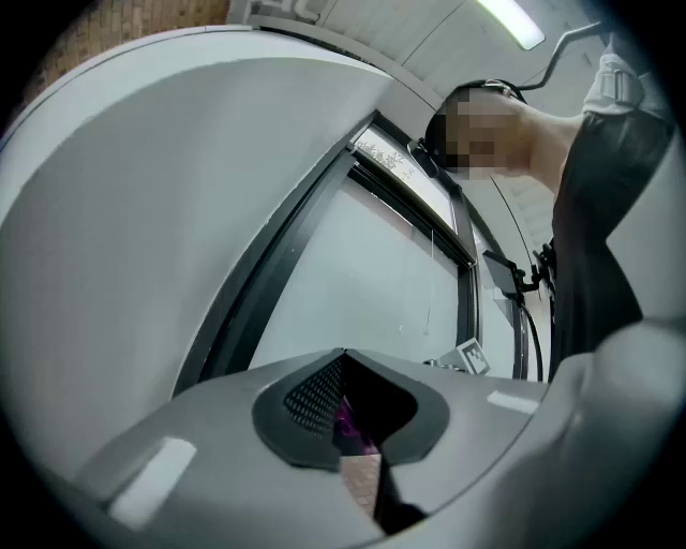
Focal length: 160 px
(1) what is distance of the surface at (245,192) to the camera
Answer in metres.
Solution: 0.201 metres
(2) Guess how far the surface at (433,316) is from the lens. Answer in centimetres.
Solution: 60.5 centimetres
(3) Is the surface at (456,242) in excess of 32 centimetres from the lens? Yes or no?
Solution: yes
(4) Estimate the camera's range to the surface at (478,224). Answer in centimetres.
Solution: 132.4 centimetres
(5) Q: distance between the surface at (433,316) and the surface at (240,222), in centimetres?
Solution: 70.3 centimetres
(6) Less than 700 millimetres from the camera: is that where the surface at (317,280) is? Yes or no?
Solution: yes
